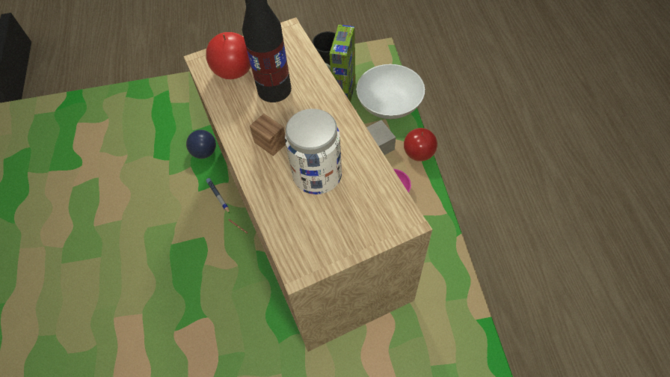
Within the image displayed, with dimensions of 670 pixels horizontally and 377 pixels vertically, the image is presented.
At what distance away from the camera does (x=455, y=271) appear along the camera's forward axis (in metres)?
1.04

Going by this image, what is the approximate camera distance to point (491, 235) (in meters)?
2.11

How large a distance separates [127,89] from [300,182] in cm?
78.5

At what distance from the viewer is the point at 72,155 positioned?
123.6 centimetres

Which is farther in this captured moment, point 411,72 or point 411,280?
point 411,72

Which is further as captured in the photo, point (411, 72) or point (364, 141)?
point (411, 72)

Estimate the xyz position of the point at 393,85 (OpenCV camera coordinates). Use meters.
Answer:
(0.146, -0.256, 1.294)

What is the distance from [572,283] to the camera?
198.8 cm

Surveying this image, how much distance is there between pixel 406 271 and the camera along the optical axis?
0.85 m

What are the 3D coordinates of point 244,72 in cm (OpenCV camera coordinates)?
(-15.6, -20.2, 90.2)

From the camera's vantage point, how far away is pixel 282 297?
102.9 cm

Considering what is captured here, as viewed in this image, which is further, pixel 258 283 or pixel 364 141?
pixel 258 283

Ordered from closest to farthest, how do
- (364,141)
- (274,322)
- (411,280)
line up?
(364,141) → (411,280) → (274,322)

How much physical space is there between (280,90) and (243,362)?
50.2 cm

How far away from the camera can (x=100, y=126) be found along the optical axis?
1.28 m

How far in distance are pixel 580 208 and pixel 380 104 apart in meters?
1.30

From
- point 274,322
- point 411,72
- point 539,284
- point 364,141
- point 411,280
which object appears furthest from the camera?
point 539,284

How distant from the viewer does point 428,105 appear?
2.48 metres

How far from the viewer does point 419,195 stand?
3.730 ft

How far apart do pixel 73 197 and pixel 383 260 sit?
78.1cm

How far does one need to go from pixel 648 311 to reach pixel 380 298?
1505mm

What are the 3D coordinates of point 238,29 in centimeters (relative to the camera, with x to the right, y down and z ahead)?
(-52.0, -86.0, 281.4)

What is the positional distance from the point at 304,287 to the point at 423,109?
188.1 cm
